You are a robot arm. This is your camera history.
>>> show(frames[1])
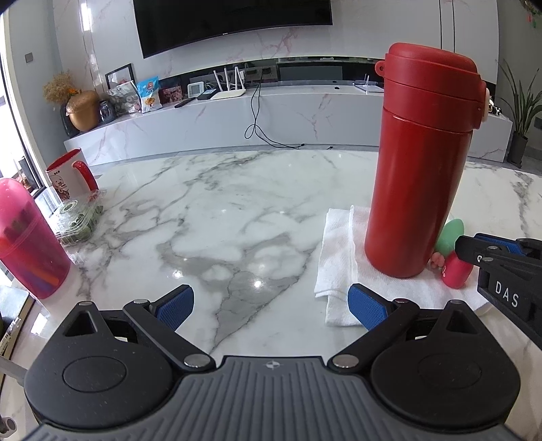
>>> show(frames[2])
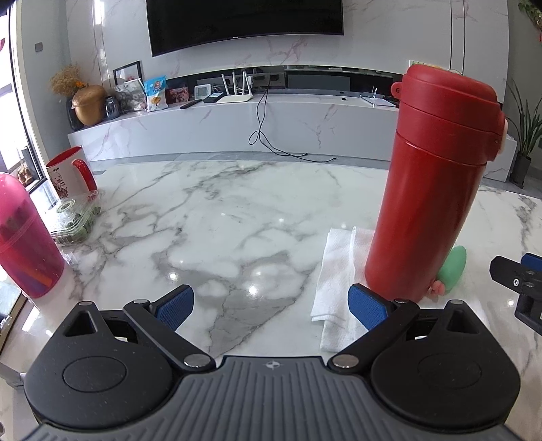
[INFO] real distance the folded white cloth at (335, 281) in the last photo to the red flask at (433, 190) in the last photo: 12.2 centimetres
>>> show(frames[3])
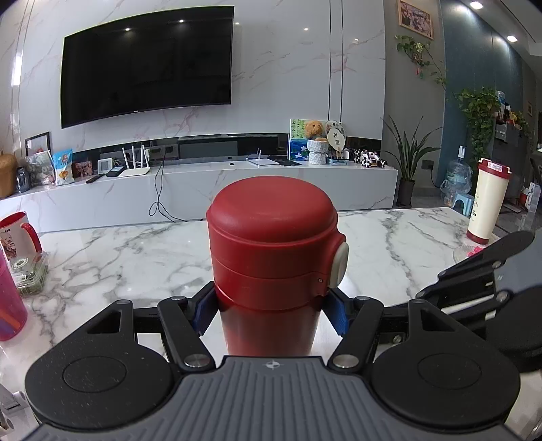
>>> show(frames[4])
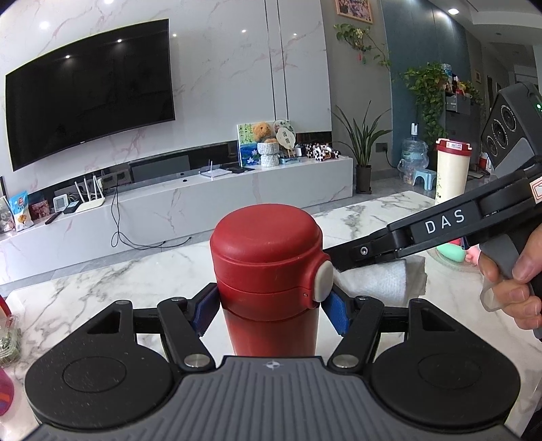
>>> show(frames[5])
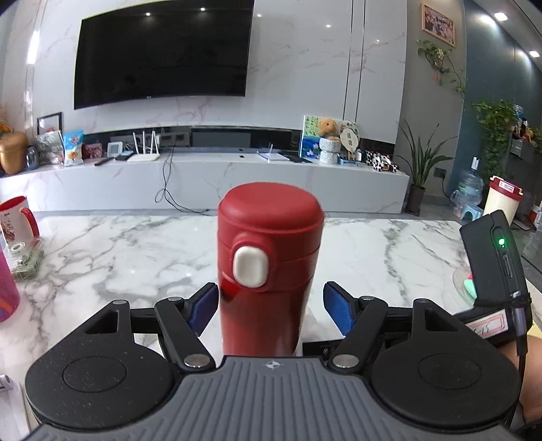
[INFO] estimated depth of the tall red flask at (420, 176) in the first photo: 13.6 centimetres
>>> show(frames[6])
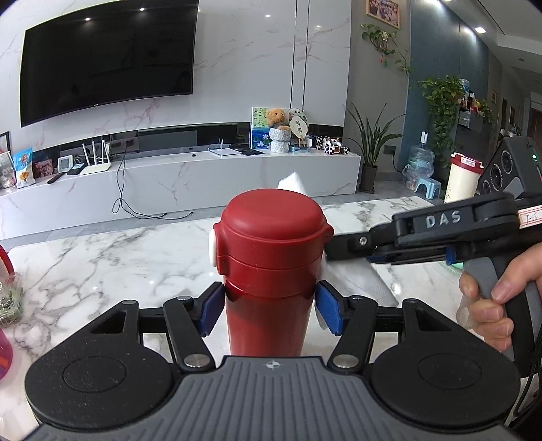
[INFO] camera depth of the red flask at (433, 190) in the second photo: 12.3 centimetres
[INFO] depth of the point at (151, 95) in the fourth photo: 125.6 centimetres
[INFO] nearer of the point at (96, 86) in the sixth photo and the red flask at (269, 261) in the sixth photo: the red flask at (269, 261) in the sixth photo
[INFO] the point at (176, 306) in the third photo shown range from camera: 9.4 centimetres
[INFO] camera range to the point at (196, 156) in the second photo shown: 149.8 centimetres
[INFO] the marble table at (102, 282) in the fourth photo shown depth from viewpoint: 39.2 centimetres
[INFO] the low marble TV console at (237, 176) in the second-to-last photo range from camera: 149.2 centimetres
